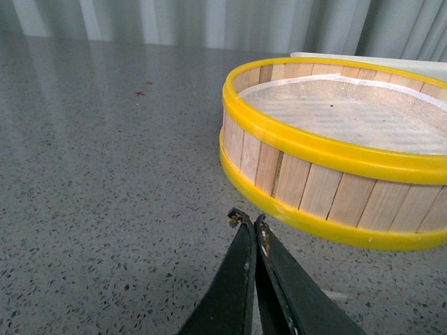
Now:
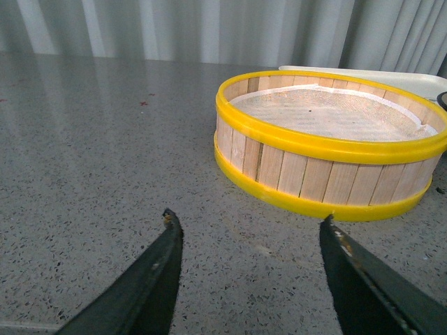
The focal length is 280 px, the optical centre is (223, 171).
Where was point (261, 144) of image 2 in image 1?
[281, 152]
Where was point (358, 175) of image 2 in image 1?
[408, 197]
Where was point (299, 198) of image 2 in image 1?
[327, 221]
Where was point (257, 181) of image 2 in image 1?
[273, 196]
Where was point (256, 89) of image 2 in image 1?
[269, 79]
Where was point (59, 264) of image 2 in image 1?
[14, 314]
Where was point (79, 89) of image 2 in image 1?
[69, 76]
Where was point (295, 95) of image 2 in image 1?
[313, 86]
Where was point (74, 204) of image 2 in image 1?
[45, 224]
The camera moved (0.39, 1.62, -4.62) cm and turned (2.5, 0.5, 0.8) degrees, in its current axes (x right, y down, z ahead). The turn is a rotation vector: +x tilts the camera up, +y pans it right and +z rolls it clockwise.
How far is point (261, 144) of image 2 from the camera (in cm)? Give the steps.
Same point in image 1: (281, 152)
Lens distortion: small
With the camera's turn undone = (281, 152) rotated by (-2.5, -0.5, -0.8) degrees = (278, 163)
Shift in y = 163 − 144 = 19 px
Pixels from centre = 163 − 171 = -8 px
Depth = (focal length × move down − pixels from centre × move ahead) / shift = (280 × 1.62 − (-8) × (-4.62)) / 19 = (453.6 − 36.96) / 19 = 416.64 / 19 = 21.9 cm
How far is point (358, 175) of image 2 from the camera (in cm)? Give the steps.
Same point in image 1: (408, 197)
Lens distortion: small
With the camera's turn undone = (408, 197) rotated by (-2.5, -0.5, -0.8) degrees = (406, 207)
Shift in x = 406 − 358 = 48 px
Pixels from centre = 406 − 223 = 183 px
Depth = (focal length × move right − pixels from centre × move ahead) / shift = (280 × 0.39 − 183 × (-4.62)) / 48 = (109.2 − (-845.46)) / 48 = 954.66 / 48 = 19.9 cm
